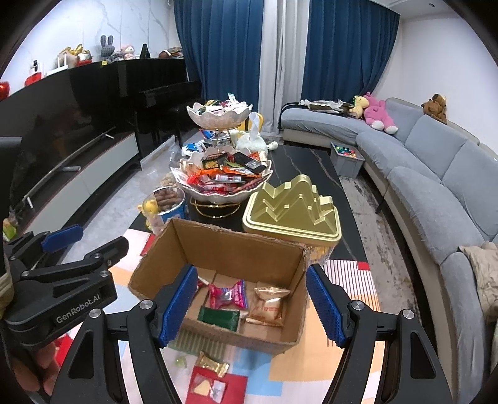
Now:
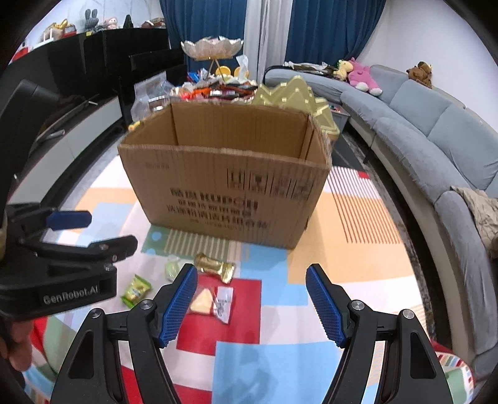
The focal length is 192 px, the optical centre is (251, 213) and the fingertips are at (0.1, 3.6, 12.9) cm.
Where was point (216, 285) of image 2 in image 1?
[213, 377]
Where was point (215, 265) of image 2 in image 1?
[213, 364]
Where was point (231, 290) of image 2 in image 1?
[224, 383]
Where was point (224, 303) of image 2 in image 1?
[218, 391]
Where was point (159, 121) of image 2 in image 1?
[163, 239]
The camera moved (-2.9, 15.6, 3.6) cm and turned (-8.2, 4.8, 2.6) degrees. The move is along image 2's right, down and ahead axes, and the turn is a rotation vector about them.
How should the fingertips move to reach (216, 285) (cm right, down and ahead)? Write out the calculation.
Same point in image 1: (213, 377)
Lens distortion: too large to triangulate
Depth ≈ 23.1 cm
Right of the camera ≈ -4.5 cm
Down from the camera ≈ 9.1 cm
Offset = (right, down, depth) − fingertips = (-4.5, 9.1, 23.1) − (0.1, 3.6, 12.9) = (-4.6, 5.5, 10.2) cm
Is that point where the fingertips would close? no
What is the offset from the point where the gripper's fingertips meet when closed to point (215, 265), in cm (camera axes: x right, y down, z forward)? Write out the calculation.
Same point in image 1: (213, 364)
Lens distortion: too large to triangulate
Depth ≈ 23.9 cm
Right of the camera ≈ -4.7 cm
Down from the camera ≈ 6.7 cm
Offset = (right, down, depth) − fingertips = (-4.7, 6.7, 23.9) − (0.1, 3.6, 12.9) = (-4.8, 3.1, 11.0) cm
Is that point where the fingertips would close? no
